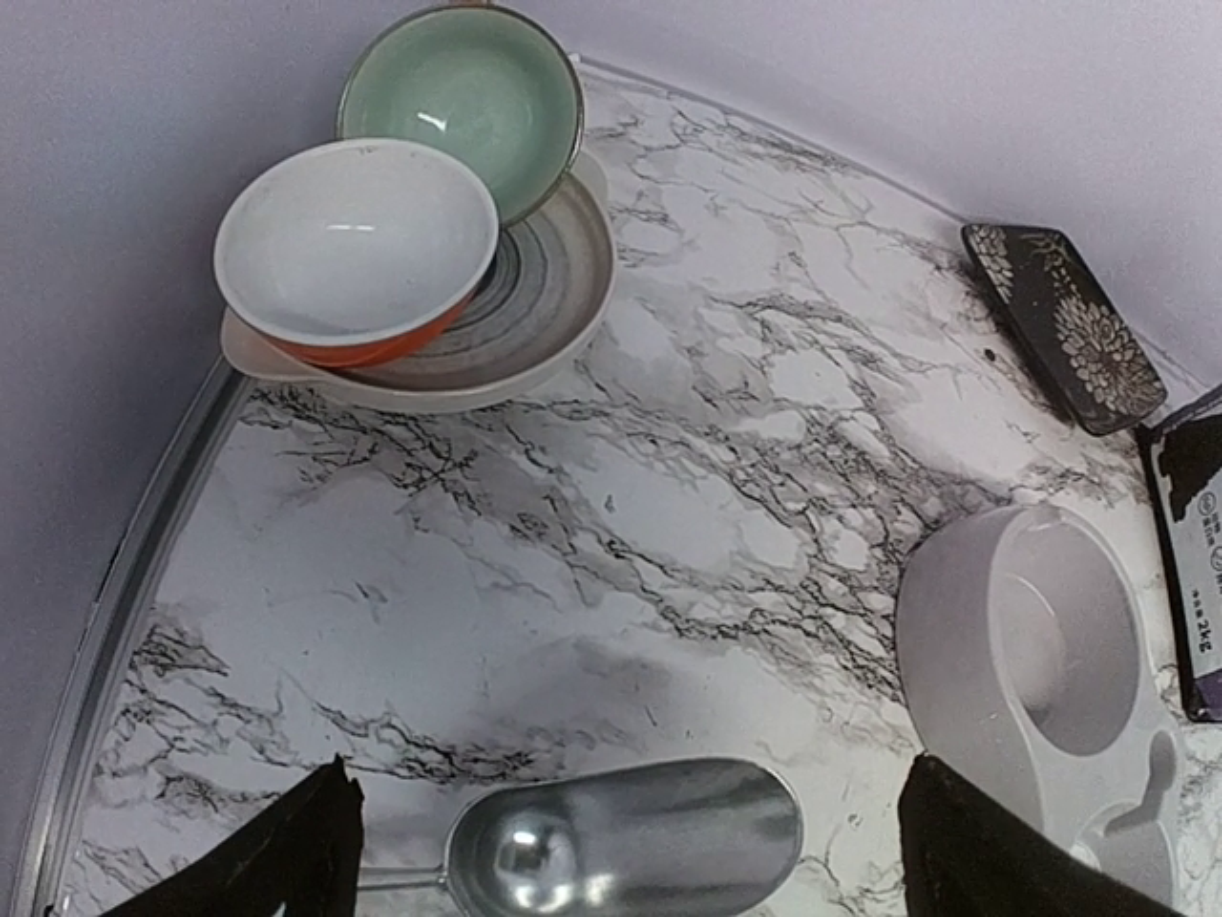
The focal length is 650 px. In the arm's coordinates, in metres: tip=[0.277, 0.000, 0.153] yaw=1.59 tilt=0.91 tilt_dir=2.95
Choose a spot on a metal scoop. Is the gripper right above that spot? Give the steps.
Metal scoop: at (676, 839)
Going straight down, the gripper lands at: (540, 784)
Error right in the picture: about 0.042 m
Error up in the picture: about -0.018 m
Picture right, in the arm's axes = (cos(yaw), sin(yaw)) = (cos(1.59), sin(1.59)) = (-0.019, 1.000)
Picture up, in the arm's axes = (-sin(yaw), cos(yaw)) = (-1.000, -0.019)
Move = error right * picture right + error up * picture up = 0.042 * (-0.019, 1.000) + (-0.018) * (-1.000, -0.019) = (0.017, 0.042) m
Target = tip + move = (0.277, 0.000) + (0.017, 0.042) = (0.294, 0.042) m
Distance to move = sqrt(0.017^2 + 0.042^2) = 0.045 m
Lined up (within 0.02 m)? 0.045 >= 0.02, so no
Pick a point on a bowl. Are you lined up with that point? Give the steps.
Bowl: at (354, 249)
Going straight down, the gripper lands at: (540, 784)
Error right in the picture: about -0.094 m
Error up in the picture: about 0.210 m
Picture right, in the arm's axes = (cos(yaw), sin(yaw)) = (cos(1.59), sin(1.59)) = (-0.019, 1.000)
Picture up, in the arm's axes = (-sin(yaw), cos(yaw)) = (-1.000, -0.019)
Move = error right * picture right + error up * picture up = -0.094 * (-0.019, 1.000) + 0.210 * (-1.000, -0.019) = (-0.208, -0.098) m
Target = tip + move = (0.277, 0.000) + (-0.208, -0.098) = (0.069, -0.098) m
Distance to move = sqrt((-0.208)^2 + (-0.098)^2) = 0.230 m
Lined up (within 0.02 m)? 0.230 >= 0.02, so no
